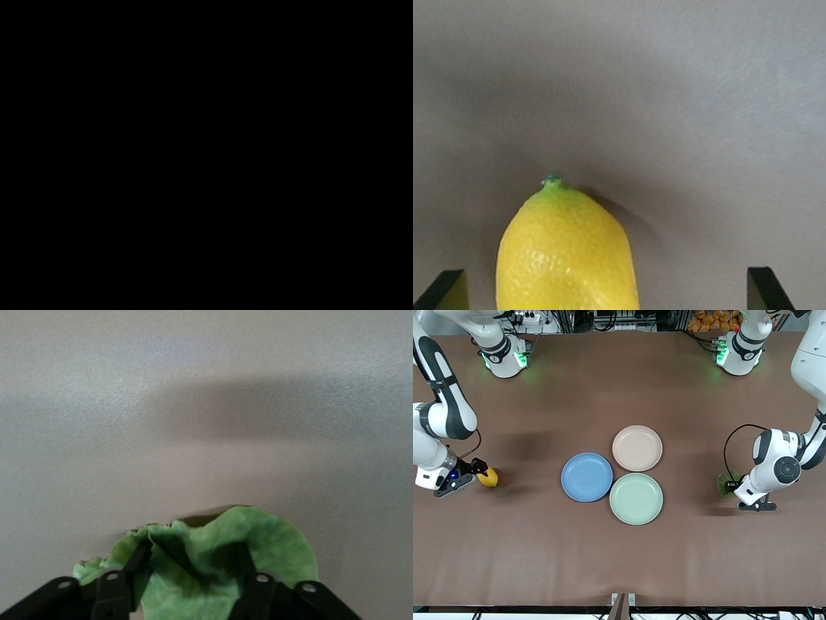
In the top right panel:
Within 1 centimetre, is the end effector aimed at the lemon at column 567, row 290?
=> No
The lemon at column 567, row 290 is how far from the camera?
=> Around 18.2 centimetres
